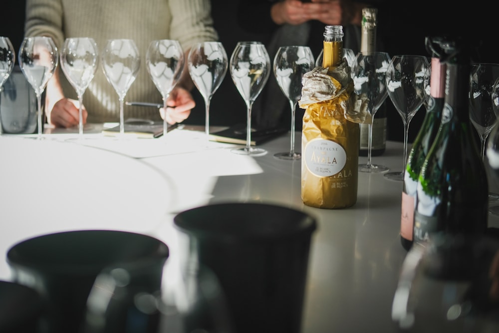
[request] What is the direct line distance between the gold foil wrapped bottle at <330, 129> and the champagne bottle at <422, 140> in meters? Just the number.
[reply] 0.15
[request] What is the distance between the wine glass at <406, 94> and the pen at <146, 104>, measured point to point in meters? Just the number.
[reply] 0.84
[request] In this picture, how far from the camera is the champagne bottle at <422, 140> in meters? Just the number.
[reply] 1.38
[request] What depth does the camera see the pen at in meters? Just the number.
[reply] 2.23
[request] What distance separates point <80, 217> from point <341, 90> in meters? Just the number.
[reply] 0.45
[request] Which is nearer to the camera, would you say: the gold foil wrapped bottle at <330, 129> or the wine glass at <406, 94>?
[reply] gold foil wrapped bottle
